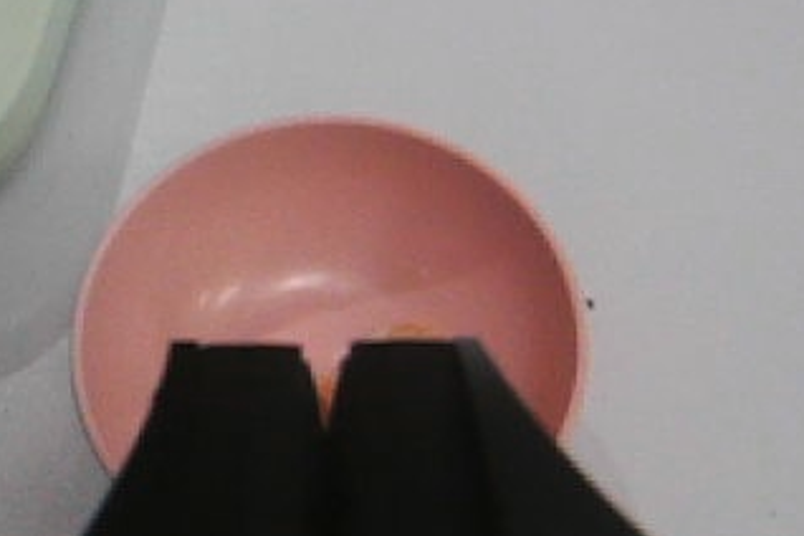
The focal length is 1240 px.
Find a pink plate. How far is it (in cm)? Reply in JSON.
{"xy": [319, 236], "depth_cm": 38.7}
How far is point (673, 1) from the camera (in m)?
0.471
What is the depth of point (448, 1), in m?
0.473
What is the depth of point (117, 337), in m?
0.345
